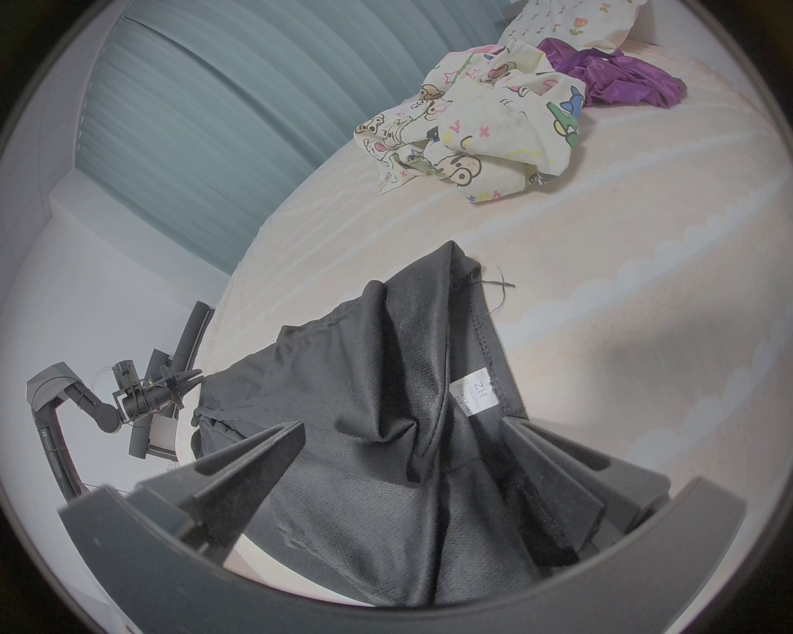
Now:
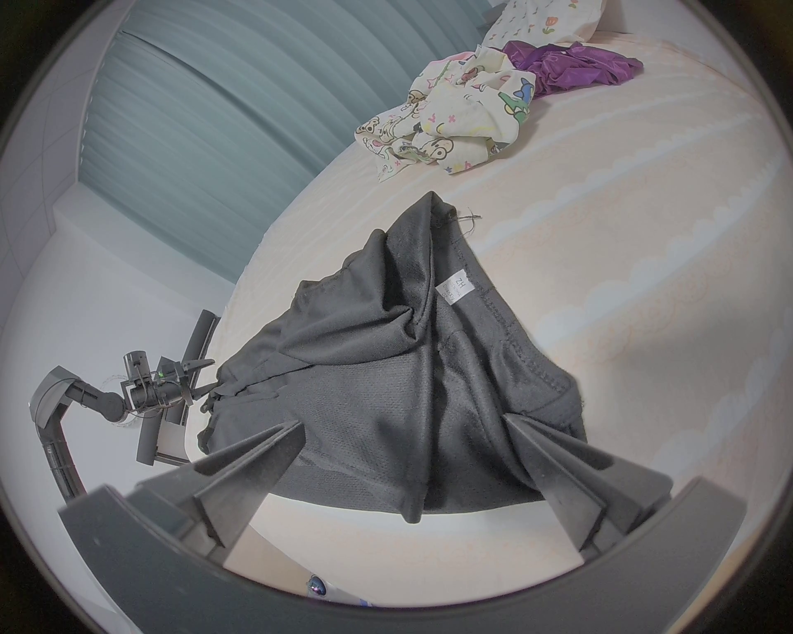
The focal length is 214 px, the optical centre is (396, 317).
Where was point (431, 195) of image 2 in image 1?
[451, 248]
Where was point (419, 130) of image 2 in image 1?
[434, 138]
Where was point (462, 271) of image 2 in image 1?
[485, 372]
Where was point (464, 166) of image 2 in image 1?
[492, 196]
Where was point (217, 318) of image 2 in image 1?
[211, 311]
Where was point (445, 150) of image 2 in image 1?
[469, 173]
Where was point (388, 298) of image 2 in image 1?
[386, 404]
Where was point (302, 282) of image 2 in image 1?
[285, 327]
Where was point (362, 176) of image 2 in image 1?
[362, 180]
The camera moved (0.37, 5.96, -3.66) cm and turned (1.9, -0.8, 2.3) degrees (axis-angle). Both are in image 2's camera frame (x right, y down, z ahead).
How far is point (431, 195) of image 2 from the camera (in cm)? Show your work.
Match in image 1: (451, 248)
Lens distortion: too large to triangulate
Estimated depth ≈ 15.6 cm
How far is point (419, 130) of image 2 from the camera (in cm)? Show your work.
Match in image 1: (434, 138)
Lens distortion: too large to triangulate
Estimated depth ≈ 20.3 cm
